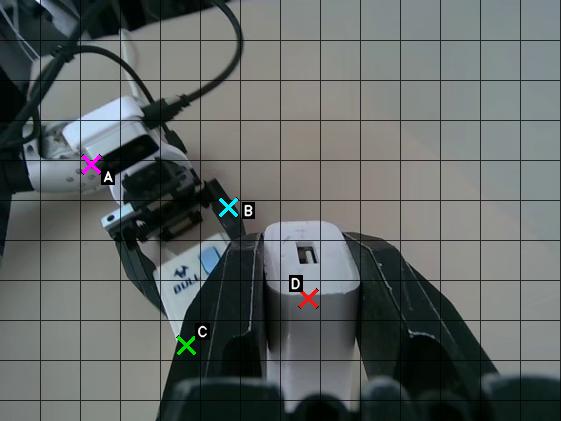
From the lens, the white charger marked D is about 7 centimetres away.
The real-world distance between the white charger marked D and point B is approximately 20 centimetres.
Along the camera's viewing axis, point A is 21 centimetres out.
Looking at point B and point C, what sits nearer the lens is point C.
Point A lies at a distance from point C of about 19 centimetres.
